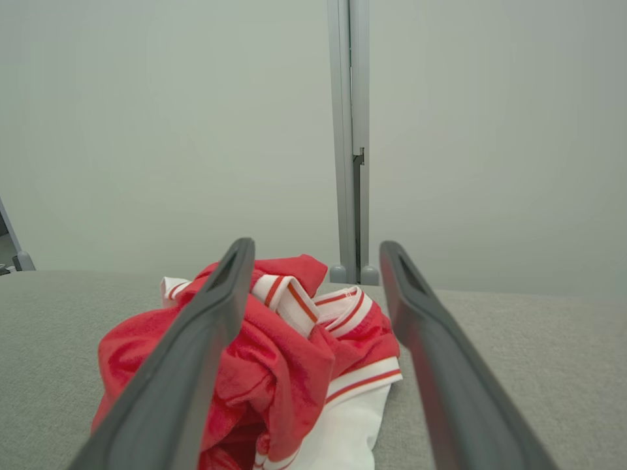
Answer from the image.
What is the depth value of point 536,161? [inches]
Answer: 20.9 inches
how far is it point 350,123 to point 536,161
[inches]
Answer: 13.1 inches
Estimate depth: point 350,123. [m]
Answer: 0.594 meters
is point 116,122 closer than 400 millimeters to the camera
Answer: no
